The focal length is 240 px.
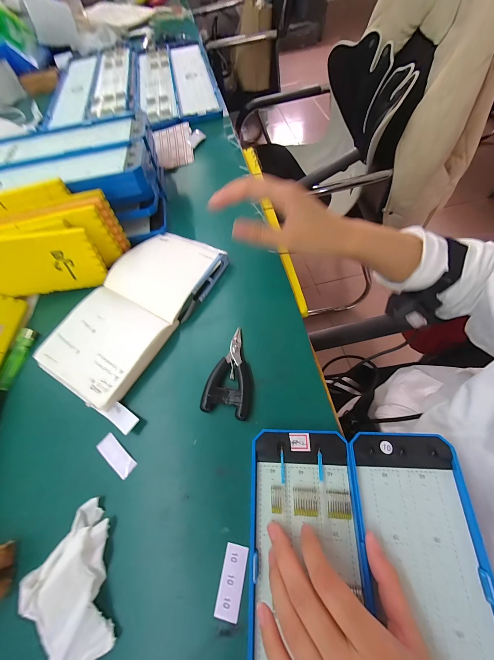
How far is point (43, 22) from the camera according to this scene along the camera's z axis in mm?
683

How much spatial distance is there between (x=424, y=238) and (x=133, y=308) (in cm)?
35.3

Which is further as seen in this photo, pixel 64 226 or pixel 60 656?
pixel 64 226

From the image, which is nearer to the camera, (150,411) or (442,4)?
(150,411)

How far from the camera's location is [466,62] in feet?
1.492

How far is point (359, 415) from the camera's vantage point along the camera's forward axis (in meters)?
0.383

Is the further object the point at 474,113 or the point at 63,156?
the point at 474,113

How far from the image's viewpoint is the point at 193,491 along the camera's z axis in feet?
0.739

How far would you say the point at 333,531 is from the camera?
198 mm

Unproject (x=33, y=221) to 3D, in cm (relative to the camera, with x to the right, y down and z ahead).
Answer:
(-26.3, -13.3, 30.0)

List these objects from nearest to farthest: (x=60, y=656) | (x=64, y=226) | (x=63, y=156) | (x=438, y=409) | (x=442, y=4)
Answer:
1. (x=60, y=656)
2. (x=438, y=409)
3. (x=64, y=226)
4. (x=63, y=156)
5. (x=442, y=4)

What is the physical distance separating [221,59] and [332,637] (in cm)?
189.0

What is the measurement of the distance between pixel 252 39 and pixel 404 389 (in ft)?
5.137

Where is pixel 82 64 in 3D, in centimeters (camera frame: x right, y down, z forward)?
(-46.2, -74.2, 68.3)

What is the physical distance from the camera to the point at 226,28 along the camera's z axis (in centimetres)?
152.8

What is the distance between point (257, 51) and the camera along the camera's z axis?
1128mm

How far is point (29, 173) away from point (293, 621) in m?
0.590

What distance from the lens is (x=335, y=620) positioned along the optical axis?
14.8 centimetres

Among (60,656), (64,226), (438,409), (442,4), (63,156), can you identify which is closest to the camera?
(60,656)

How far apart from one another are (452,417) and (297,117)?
9.139 feet

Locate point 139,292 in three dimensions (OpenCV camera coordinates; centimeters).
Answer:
(-14.3, -5.0, 32.3)

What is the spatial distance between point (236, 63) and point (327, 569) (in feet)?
6.096

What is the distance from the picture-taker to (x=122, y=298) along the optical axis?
319 mm
